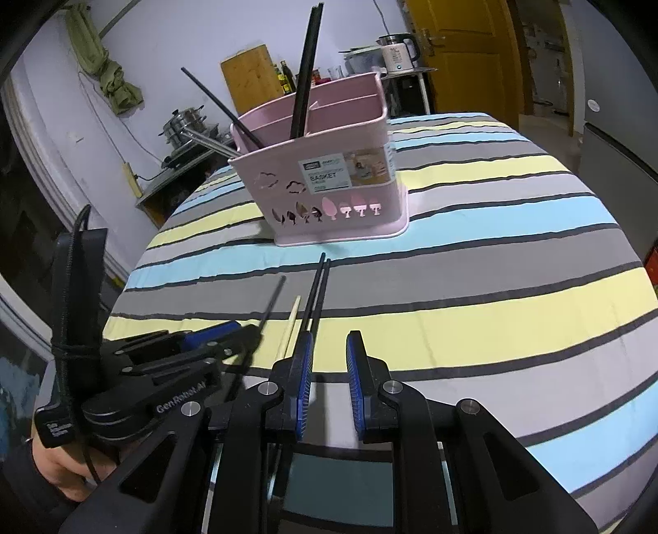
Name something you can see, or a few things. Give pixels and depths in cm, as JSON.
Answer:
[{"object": "pink basket", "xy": [329, 181], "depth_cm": 20.2}]

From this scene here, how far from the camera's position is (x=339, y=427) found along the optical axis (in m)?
0.137

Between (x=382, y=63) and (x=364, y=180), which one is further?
(x=382, y=63)

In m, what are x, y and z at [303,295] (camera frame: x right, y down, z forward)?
(-0.020, 0.017, 0.216)

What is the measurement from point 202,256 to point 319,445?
28.1 cm

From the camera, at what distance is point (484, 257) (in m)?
0.176

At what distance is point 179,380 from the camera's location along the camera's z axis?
0.101 m

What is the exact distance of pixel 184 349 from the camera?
0.166 meters

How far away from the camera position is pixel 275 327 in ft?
0.669

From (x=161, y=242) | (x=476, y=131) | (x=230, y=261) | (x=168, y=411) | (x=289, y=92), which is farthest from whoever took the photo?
(x=289, y=92)

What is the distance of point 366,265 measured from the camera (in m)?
0.215

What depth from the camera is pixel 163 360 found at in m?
0.122

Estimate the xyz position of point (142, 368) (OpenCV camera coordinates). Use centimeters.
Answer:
(-10.5, 5.3, 10.9)

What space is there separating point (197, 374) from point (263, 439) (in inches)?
2.90

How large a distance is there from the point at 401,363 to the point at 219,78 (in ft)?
5.880

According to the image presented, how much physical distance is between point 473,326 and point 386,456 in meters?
0.101

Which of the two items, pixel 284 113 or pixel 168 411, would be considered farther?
pixel 284 113

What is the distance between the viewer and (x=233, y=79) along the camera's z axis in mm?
1146
